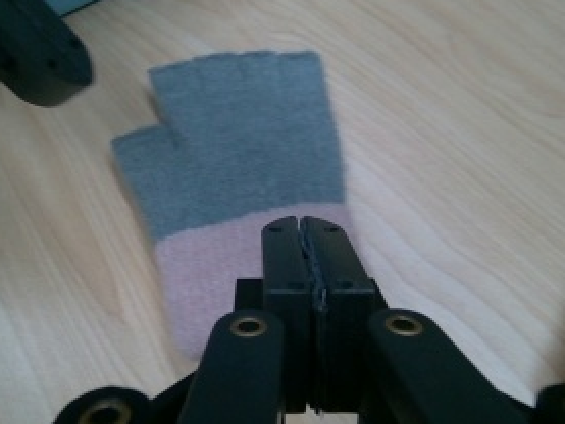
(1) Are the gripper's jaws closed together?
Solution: Yes, they're closed.
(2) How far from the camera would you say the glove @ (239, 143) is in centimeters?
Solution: 21.2 centimetres
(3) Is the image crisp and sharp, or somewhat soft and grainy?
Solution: Somewhat soft and grainy.
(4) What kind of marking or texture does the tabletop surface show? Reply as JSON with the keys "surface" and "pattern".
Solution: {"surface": "tabletop", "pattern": "wood grain"}
